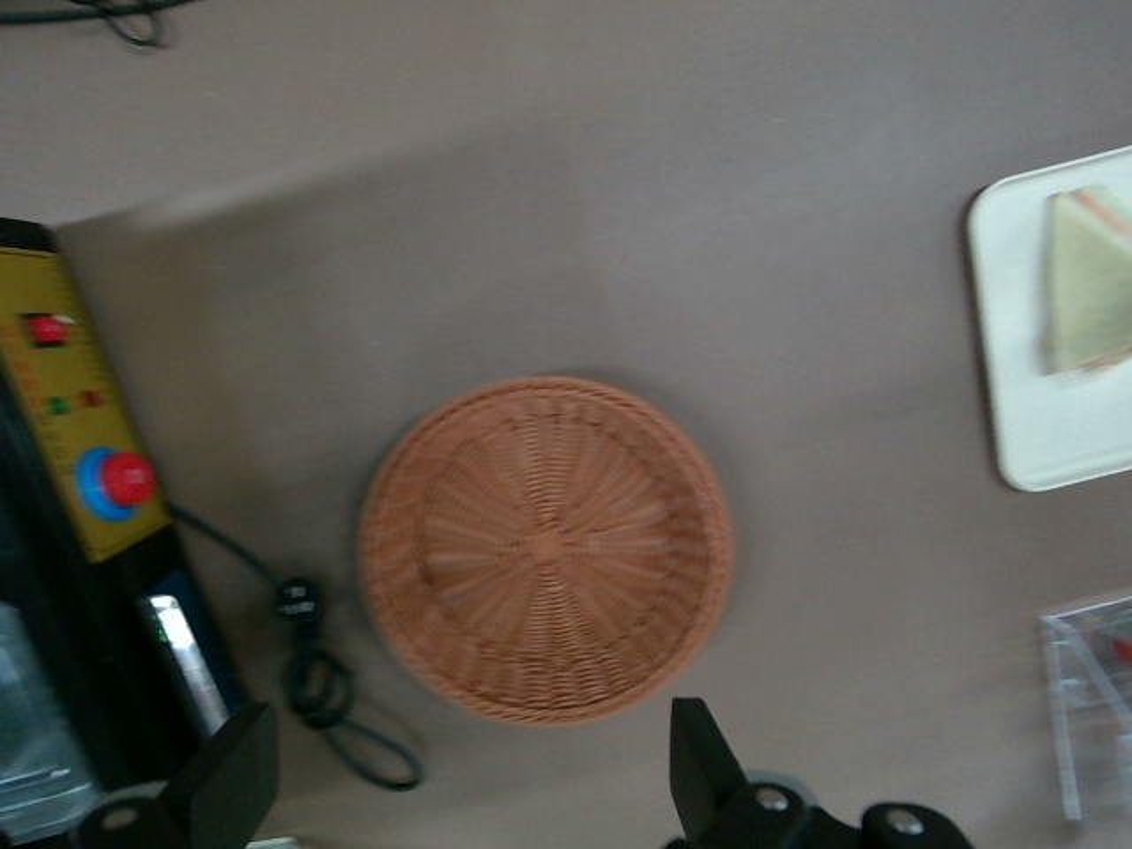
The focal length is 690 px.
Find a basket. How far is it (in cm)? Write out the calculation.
Location: (547, 549)
Edges: (359, 550), (733, 550)
Span in pixels = 733 - 359 = 374 px
True span ≈ 29.6 cm
Distance = focal length × true span / span in pixels = 690 × 29.6 / 374 = 54.6 cm
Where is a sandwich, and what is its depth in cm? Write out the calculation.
Location: (1083, 280)
Edges: (1087, 188), (1087, 368)
Span in pixels = 368 - 188 = 180 px
True span ≈ 14.7 cm
Distance = focal length × true span / span in pixels = 690 × 14.7 / 180 = 56.4 cm
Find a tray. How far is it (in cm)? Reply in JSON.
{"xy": [1044, 443], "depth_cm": 58.8}
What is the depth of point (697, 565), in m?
0.561
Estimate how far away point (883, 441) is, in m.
0.587
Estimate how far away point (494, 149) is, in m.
0.543
